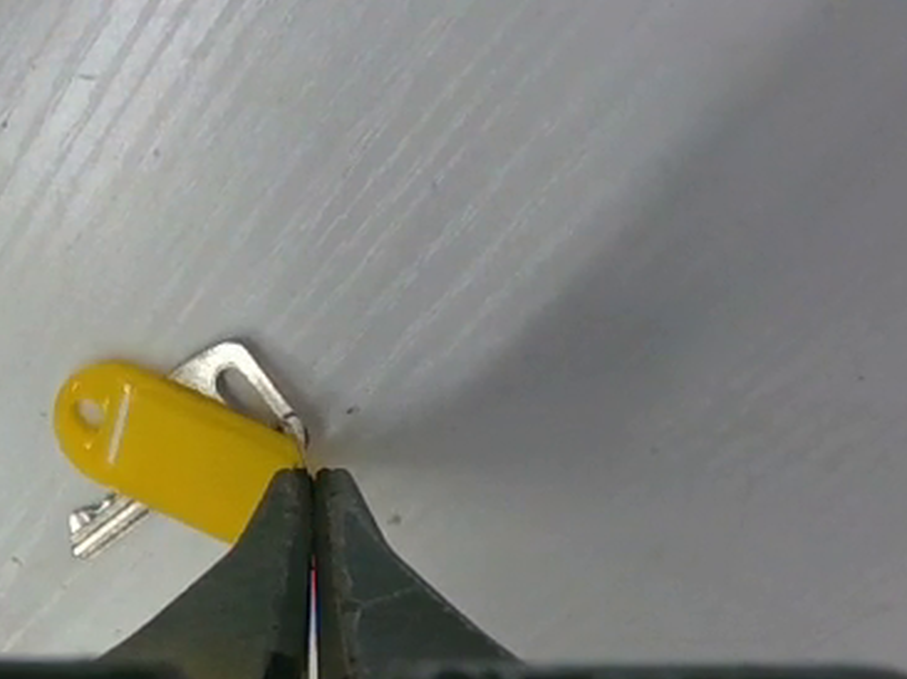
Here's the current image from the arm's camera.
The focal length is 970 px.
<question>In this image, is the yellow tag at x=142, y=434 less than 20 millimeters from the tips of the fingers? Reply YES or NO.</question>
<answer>NO</answer>
